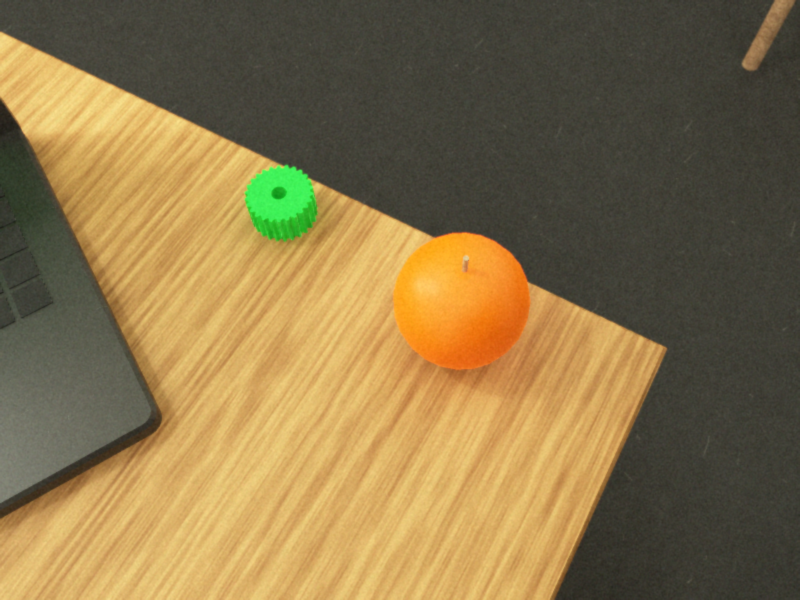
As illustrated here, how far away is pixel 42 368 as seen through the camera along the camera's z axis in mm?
346

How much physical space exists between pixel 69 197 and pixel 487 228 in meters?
0.822

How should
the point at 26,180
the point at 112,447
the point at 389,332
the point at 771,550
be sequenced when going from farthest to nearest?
the point at 771,550
the point at 26,180
the point at 389,332
the point at 112,447

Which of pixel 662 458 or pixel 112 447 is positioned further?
pixel 662 458

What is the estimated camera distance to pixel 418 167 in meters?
1.217

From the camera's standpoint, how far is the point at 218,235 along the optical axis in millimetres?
392

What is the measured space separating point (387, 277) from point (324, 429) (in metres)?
0.086

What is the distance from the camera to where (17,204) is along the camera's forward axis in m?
0.389

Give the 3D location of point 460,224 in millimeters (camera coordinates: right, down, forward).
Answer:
(96, -120, 1164)

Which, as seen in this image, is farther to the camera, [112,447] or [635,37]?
[635,37]

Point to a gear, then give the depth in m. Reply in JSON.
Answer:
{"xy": [281, 203], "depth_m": 0.377}

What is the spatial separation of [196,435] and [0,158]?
19.9 centimetres

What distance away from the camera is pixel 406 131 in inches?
49.33

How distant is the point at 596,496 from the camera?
12.79 inches

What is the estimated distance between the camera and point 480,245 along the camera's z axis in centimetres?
32.2

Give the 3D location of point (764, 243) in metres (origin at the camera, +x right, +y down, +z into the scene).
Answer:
(0.565, -0.088, 1.136)

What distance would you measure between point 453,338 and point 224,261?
0.461 feet

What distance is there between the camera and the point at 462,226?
45.76 inches
